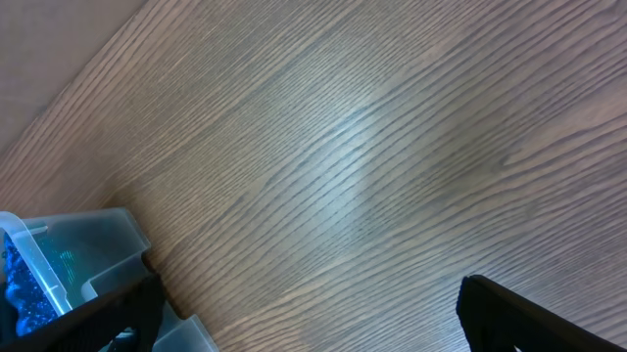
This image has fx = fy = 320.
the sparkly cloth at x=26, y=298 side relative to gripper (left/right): left
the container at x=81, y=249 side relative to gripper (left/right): left
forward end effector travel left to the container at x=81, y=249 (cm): 19.2
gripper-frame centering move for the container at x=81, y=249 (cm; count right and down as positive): [-24.0, 13.6]
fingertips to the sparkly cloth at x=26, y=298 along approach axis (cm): 15.1
